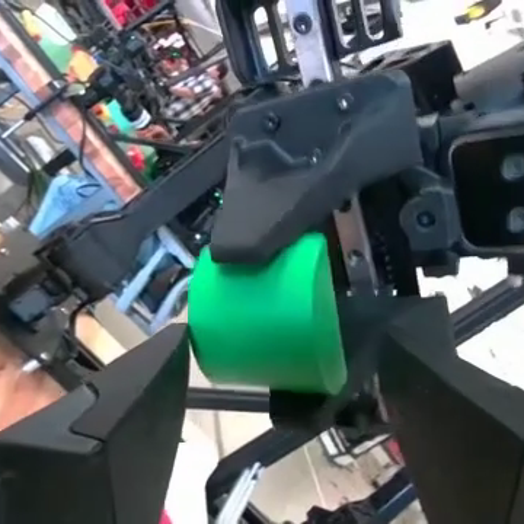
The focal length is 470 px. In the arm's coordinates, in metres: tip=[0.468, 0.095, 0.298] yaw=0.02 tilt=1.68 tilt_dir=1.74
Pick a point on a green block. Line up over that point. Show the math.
Green block: pixel (268, 315)
Where the gripper would land: (237, 387)
Offset right in the image ≈ -0.011 m (measured in the arm's xy plane; from this camera angle, the point appears right of the landing spot)
Offset up in the image ≈ -0.004 m
Image right, in the arm's axes = (cos(yaw), sin(yaw)) = (cos(0.02), sin(0.02)) = (1.000, 0.020)
Image up, in the arm's axes = (-sin(yaw), cos(yaw)) = (-0.020, 1.000)
Move = offset right × image right + offset up × image up = -0.011 × (1.000, 0.020) + (-0.004) × (-0.020, 1.000) = (-0.011, -0.004) m
New position = tip + move = (0.468, 0.095) + (-0.011, -0.004) = (0.457, 0.091) m
Length of the move = √((-0.011)² + (-0.004)²) = 0.012 m
Lined up before moving (within 0.02 m)? 0.012 < 0.02, so yes
